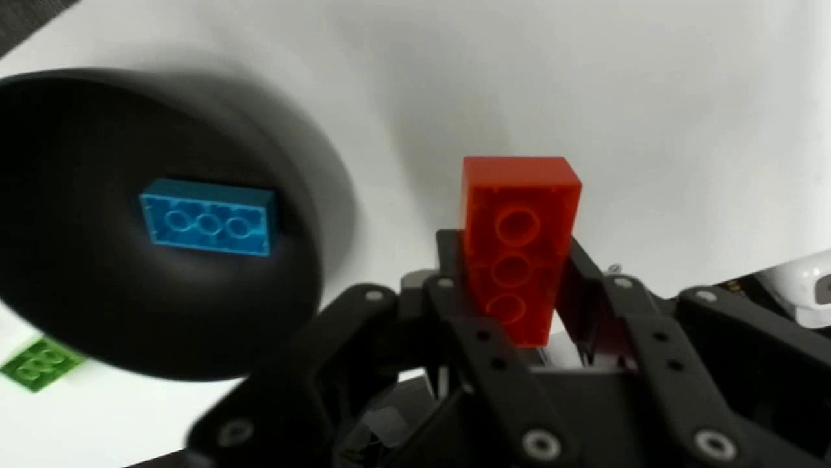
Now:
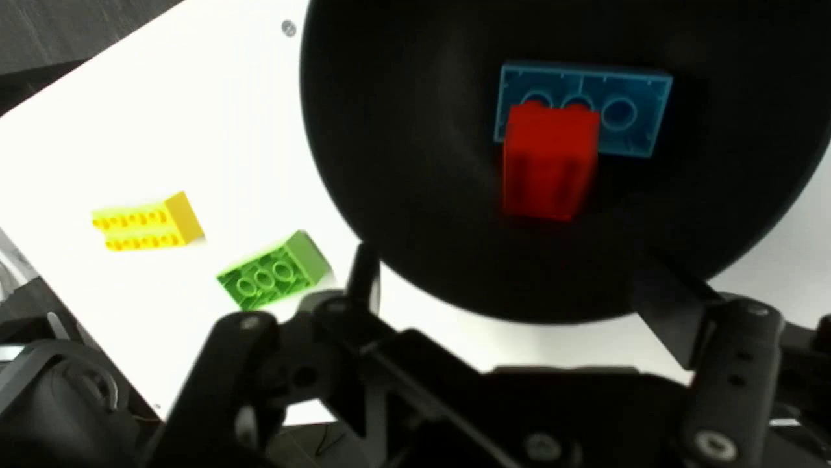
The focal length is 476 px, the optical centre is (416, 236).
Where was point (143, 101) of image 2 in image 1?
out of view
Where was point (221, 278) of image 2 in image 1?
[4, 369]
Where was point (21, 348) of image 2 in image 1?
out of view
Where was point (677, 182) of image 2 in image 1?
[303, 256]
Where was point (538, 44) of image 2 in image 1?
[179, 167]
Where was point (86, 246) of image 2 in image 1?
out of view
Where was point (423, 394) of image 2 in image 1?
on the gripper
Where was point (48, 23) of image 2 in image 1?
out of view
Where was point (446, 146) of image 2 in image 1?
[144, 245]
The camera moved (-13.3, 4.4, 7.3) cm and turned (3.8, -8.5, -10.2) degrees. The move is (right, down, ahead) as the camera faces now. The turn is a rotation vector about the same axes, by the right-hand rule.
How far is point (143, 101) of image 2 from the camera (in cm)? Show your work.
Same point in image 1: out of view, so can't triangulate
Depth ~ 27.8 cm
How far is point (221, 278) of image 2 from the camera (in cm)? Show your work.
Same point in image 1: (4, 369)
Lens distortion: small
Corrected for the turn = (4, 369) rotated by (-3.8, 8.5, 10.2) degrees = (92, 324)
Shift in x = 92 - 221 = -129 px
Pixels from centre = 92 - 416 = -324 px
Depth = (focal length * move right - pixels from centre * move ahead) / shift = (476 * (-13.3) - (-324) * 7.3) / (-129) = (-6330.8 - (-2365.2)) / (-129) = -3965.6 / (-129) = 30.7 cm
